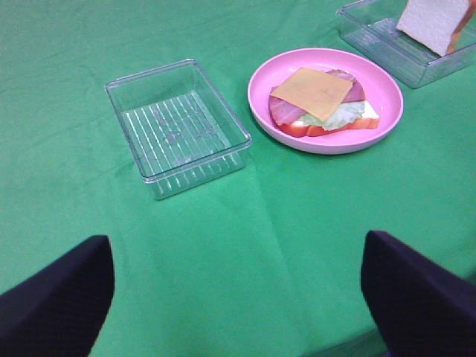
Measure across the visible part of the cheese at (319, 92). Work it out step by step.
Real size ≈ 8.3 cm
Edges: (290, 77), (340, 103)
Apparent size = √((340 − 290)² + (103 − 77)²) = 56 px
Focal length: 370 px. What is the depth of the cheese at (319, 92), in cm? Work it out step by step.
Distance = focal length × real size ÷ apparent size = 370 × 8.3 ÷ 56 = 54.8 cm
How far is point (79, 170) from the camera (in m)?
0.466
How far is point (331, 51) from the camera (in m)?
0.570
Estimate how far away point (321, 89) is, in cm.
51.0
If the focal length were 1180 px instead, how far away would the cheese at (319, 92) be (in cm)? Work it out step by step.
Distance = focal length × real size ÷ apparent size = 1180 × 8.3 ÷ 56 = 174.9 cm
